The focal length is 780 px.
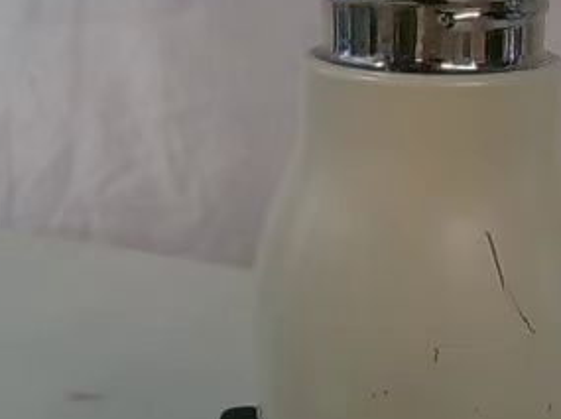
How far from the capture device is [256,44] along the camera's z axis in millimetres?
554

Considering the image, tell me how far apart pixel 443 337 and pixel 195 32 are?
47.5 cm

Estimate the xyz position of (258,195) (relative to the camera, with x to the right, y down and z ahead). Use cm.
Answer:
(-1.5, -1.1, 59.1)

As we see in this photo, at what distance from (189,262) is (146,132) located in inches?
4.62

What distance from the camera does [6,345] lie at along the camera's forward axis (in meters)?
0.452

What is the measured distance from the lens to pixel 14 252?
1.880 feet

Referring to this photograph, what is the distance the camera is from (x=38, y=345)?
0.452 m

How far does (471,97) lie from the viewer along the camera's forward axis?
0.384ft

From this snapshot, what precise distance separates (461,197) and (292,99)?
0.444 meters

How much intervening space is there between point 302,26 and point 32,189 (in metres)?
0.275

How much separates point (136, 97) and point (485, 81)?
0.509 m

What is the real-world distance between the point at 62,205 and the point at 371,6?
1.881ft

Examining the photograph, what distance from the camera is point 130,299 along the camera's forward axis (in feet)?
1.649

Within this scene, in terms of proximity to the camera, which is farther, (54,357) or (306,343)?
(54,357)

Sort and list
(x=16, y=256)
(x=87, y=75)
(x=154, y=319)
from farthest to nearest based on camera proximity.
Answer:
(x=87, y=75) → (x=16, y=256) → (x=154, y=319)

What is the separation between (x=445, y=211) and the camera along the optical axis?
0.398 ft

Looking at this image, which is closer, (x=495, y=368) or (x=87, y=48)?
(x=495, y=368)

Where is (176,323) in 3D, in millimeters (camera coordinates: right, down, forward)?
(-60, 67, 474)

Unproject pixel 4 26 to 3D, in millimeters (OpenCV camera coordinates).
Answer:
(-211, -142, 625)

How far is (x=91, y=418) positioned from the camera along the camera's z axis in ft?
1.265

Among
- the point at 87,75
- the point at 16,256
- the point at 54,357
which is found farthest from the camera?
the point at 87,75

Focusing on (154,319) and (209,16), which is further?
(209,16)

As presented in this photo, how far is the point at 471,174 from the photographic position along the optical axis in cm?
12.0
